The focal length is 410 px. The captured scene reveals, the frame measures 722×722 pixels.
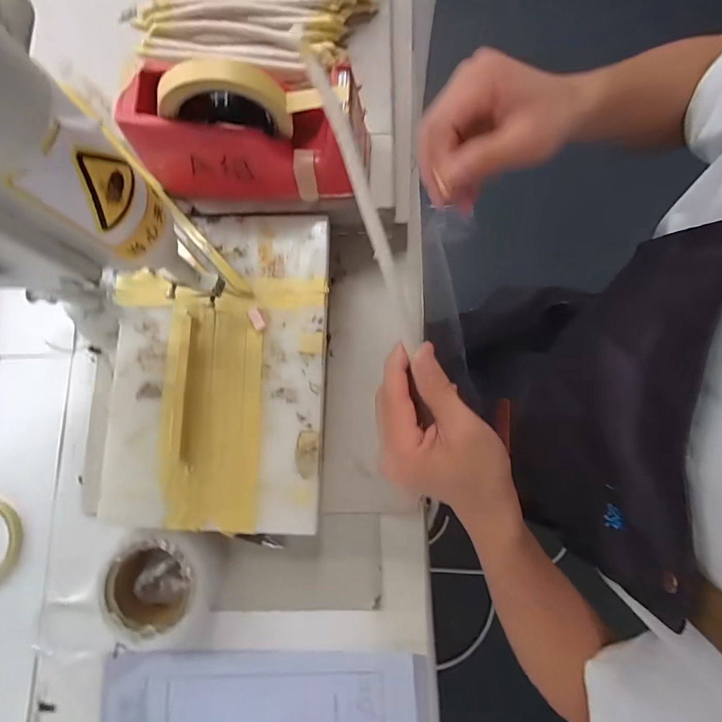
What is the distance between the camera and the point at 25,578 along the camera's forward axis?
1.349 feet

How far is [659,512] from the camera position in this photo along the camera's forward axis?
0.851 feet

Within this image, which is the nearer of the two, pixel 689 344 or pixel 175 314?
pixel 689 344

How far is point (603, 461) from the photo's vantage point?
0.32 metres

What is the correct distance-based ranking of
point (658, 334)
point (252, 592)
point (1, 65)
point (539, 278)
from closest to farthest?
point (1, 65) → point (658, 334) → point (252, 592) → point (539, 278)

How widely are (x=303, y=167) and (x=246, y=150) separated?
0.05 metres

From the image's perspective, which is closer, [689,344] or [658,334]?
[689,344]

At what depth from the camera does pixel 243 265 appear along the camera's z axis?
399mm

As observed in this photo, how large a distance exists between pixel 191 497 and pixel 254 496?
2.20 inches

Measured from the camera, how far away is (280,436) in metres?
0.37

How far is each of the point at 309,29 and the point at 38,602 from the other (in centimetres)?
61.6

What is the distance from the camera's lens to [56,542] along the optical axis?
0.42 metres

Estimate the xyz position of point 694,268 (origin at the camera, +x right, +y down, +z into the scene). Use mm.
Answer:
(223, -62, 274)

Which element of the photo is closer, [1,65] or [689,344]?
[1,65]

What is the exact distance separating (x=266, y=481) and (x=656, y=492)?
0.29 meters

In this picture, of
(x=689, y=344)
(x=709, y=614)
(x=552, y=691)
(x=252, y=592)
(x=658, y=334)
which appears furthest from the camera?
(x=252, y=592)

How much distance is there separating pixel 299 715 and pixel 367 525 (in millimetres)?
184

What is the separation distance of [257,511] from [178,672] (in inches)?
7.61

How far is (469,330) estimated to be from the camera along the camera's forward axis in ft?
1.82

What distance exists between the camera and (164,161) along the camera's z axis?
36.2cm

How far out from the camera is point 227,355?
384 mm

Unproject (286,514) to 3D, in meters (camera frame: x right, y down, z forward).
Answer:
(-0.065, 0.135, 0.359)

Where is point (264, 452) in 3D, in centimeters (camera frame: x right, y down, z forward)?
(-8.8, 8.3, 37.1)
